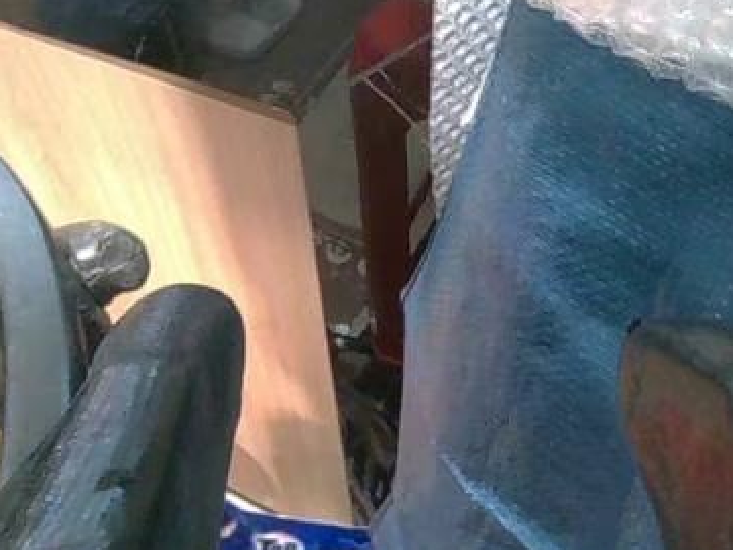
<question>In this picture, how far from the camera is the wooden floor at (174, 166) in millimetres? Just the number.</question>
<answer>536</answer>
<question>Compute the depth of the spot at (585, 247) in camera coordinates. Measure in millimetres. Just the number.</question>
<answer>243</answer>
<question>Depth reading at the spot at (139, 430) in millimetres? Just the number.</question>
<answer>68</answer>
<question>How far does the spot at (497, 369) lie from the point of view of this shot in millimetres? Just the number.</question>
<answer>313</answer>
